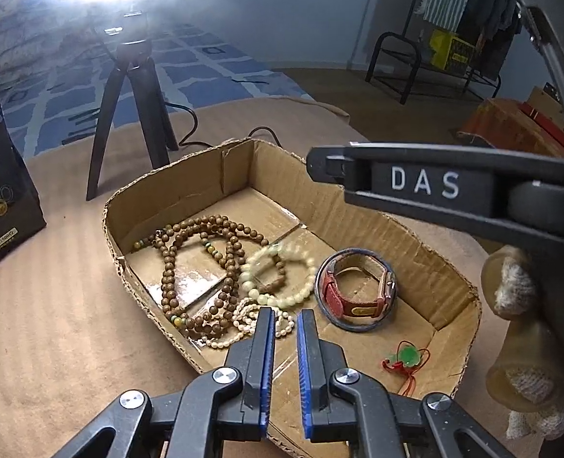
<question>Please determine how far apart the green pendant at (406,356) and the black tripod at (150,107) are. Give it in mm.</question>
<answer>297 mm.</answer>
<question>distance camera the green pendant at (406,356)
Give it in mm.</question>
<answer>203 mm.</answer>
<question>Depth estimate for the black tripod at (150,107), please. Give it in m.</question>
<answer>0.230 m.</answer>
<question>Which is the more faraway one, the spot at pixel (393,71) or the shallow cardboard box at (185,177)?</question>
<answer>The spot at pixel (393,71).</answer>
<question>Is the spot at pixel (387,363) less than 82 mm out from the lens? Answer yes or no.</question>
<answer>No.</answer>
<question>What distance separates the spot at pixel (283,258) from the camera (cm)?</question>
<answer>26.4 cm.</answer>
